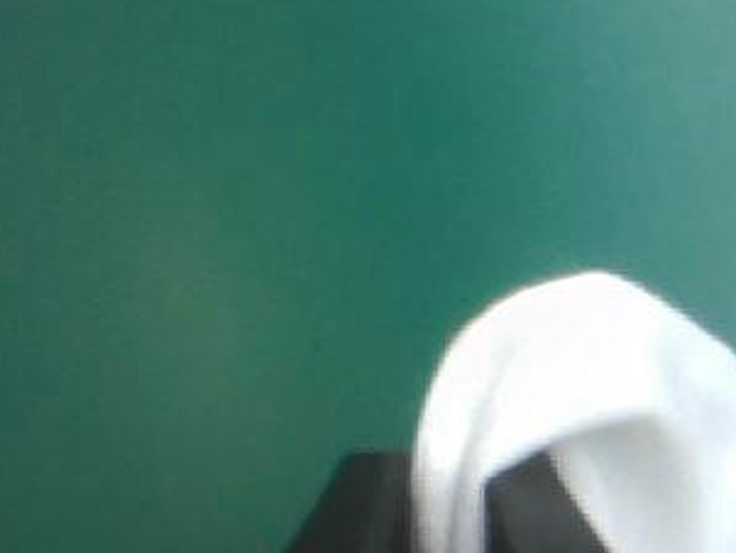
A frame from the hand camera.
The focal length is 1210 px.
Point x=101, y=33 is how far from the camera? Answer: Depth: 28.9 cm.
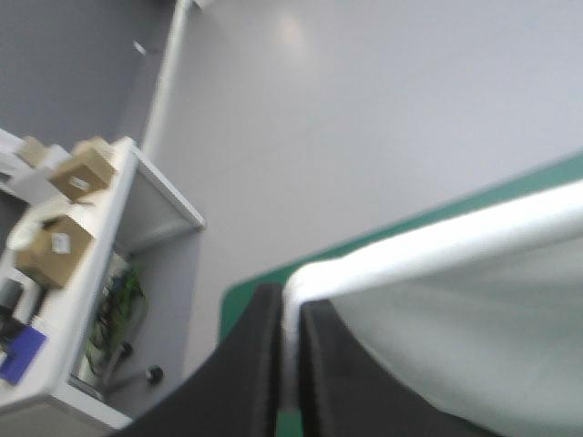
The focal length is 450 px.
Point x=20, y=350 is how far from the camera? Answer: Depth: 134.7 cm.
